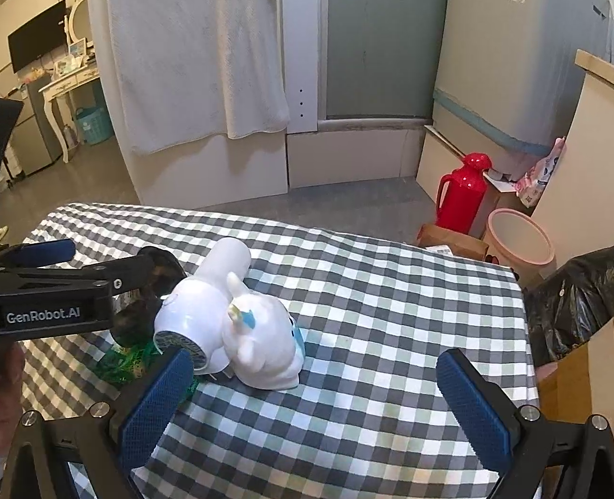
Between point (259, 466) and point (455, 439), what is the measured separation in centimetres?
11.7

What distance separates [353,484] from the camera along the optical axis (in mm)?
122

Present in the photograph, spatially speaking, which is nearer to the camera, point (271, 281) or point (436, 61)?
point (271, 281)

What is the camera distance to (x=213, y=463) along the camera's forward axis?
13.1 centimetres

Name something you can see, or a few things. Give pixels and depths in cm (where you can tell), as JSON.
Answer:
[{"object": "black rubbish bag", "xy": [593, 286]}, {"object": "red thermos", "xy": [464, 191], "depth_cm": 76.1}, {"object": "pink bin", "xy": [521, 239], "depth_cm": 72.7}, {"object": "white towel", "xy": [202, 38], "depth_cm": 67.3}, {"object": "white toy", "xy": [240, 325], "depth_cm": 13.3}]

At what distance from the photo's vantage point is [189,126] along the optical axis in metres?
0.875

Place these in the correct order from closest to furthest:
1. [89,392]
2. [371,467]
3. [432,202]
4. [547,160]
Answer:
[371,467]
[89,392]
[547,160]
[432,202]

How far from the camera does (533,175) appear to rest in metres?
0.679

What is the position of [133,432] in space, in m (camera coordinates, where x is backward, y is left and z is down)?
(-0.059, 0.049, 0.049)

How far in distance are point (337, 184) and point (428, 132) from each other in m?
0.453

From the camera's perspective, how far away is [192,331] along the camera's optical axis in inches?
5.50

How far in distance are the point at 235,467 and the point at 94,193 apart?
1.762m

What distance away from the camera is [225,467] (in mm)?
130

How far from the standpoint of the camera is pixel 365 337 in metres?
0.185

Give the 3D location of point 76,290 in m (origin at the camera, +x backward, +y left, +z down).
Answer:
(-0.099, 0.101, 0.016)

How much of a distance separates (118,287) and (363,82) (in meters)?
1.097

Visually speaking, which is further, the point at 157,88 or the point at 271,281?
the point at 157,88

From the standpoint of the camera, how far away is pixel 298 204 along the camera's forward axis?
1.148 metres
